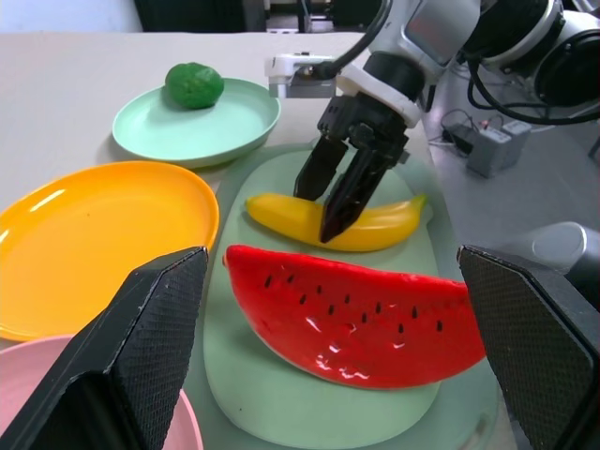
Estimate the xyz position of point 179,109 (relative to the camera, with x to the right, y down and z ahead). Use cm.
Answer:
(-15.5, -15.1, 47.2)

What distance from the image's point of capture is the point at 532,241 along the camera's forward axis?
1.618 feet

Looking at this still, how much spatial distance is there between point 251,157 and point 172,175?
8.4 cm

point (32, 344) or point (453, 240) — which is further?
point (453, 240)

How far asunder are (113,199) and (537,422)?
363mm

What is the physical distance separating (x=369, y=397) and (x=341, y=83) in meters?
0.204

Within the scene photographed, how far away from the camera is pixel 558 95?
30.6 centimetres

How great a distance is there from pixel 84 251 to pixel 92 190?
0.076m

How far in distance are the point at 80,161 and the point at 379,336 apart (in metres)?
0.372

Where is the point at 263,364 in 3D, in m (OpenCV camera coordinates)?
(-0.023, 0.087, 0.234)

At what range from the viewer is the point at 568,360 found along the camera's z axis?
0.198 ft

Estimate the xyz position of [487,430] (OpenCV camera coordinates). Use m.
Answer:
(0.104, 0.115, 0.204)

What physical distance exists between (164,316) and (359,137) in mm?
210

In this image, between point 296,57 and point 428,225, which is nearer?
point 296,57

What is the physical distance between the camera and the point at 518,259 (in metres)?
0.082

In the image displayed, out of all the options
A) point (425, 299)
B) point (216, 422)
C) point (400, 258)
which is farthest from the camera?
point (400, 258)

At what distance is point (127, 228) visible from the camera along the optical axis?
0.323m

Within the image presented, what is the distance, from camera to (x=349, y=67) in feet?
0.816

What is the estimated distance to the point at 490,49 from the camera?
294mm

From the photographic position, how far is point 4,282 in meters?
0.279

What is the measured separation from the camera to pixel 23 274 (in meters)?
0.288

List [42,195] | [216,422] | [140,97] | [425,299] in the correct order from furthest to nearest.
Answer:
[140,97]
[42,195]
[216,422]
[425,299]

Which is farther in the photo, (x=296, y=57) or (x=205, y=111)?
(x=205, y=111)
